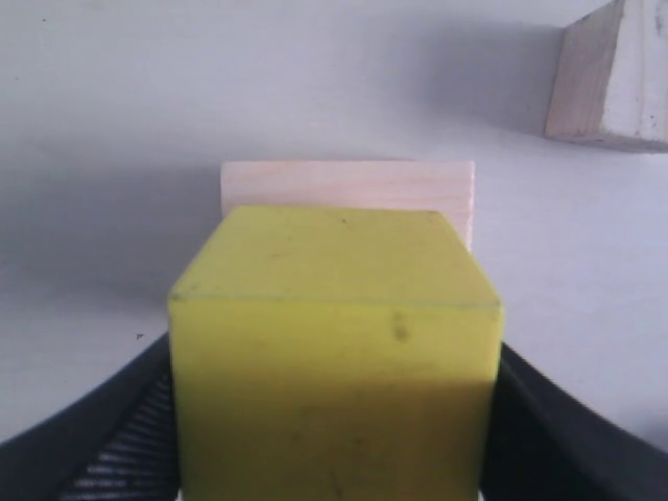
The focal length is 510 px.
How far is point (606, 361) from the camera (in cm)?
25.6
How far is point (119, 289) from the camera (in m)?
0.246
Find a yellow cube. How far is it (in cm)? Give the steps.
Position in the image: (337, 331)
Opposite edges: (172, 353), (498, 353)
Span in pixels = 498 − 172 = 326 px
Physical span ≈ 5.4 cm
Depth = focal length × physical span / span in pixels = 510 × 5.4 / 326 = 8.4 cm
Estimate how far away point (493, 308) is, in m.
0.082
